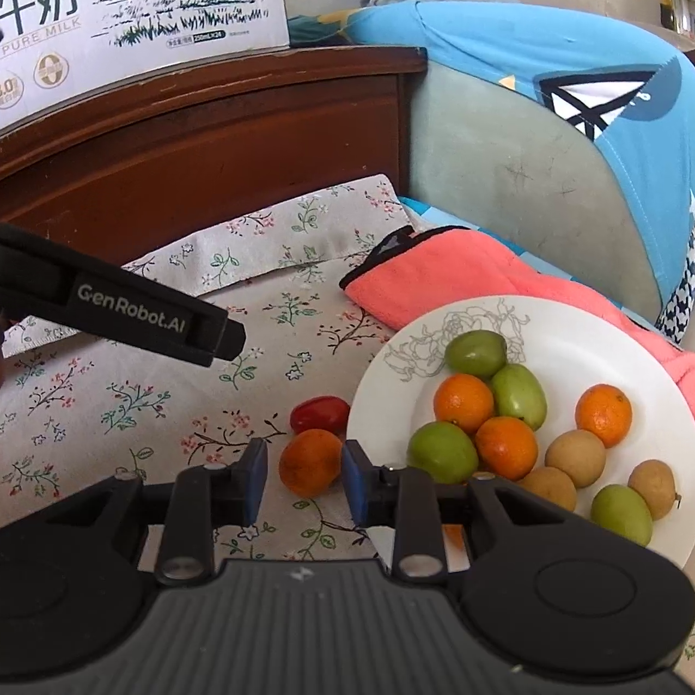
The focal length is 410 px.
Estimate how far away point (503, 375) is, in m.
0.181
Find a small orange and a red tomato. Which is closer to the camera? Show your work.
Small orange: pixel (310, 464), depth ≈ 17.0 cm
Red tomato: pixel (319, 415), depth ≈ 19.8 cm
Depths: 17.0 < 19.8
Answer: small orange
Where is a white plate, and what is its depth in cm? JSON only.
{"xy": [595, 335], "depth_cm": 20.4}
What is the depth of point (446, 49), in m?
0.298
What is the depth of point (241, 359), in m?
0.256
